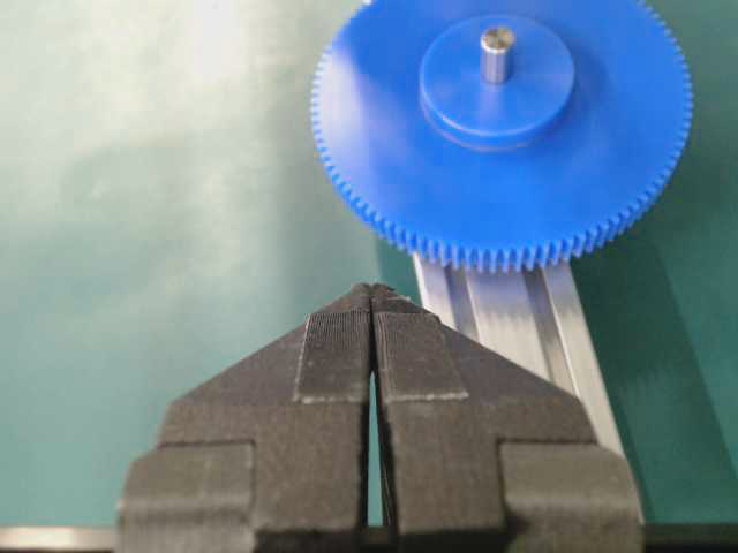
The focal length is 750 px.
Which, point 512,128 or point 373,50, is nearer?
point 512,128

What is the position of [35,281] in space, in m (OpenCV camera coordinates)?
(-0.155, -0.003, 0.353)

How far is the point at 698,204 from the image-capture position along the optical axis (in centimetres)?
32.7

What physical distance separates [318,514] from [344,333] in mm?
46

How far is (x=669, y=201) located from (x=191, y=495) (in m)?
0.300

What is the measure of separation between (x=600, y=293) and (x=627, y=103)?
7.8 centimetres

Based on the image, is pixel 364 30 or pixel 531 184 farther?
pixel 364 30

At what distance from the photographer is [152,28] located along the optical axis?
1.353 feet

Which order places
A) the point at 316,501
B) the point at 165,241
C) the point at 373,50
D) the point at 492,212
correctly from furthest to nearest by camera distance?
the point at 165,241 > the point at 373,50 > the point at 492,212 > the point at 316,501

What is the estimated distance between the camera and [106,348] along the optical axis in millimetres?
334

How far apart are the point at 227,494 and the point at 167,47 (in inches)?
14.67

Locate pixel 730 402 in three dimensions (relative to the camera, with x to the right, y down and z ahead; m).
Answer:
(0.142, 0.045, 0.290)

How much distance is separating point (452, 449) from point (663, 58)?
265 mm

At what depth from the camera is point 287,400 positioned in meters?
0.093

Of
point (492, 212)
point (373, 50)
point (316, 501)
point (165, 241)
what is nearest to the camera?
point (316, 501)

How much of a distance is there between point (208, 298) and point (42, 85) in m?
0.169

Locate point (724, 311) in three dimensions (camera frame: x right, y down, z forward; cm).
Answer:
(14.7, 1.0, 30.5)

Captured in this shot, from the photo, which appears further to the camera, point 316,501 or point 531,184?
point 531,184

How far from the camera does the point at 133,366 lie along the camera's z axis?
32.8cm

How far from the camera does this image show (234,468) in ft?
0.256

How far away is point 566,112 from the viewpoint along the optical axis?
11.51 inches

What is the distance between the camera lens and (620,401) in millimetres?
295

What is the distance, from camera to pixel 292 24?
1.314ft
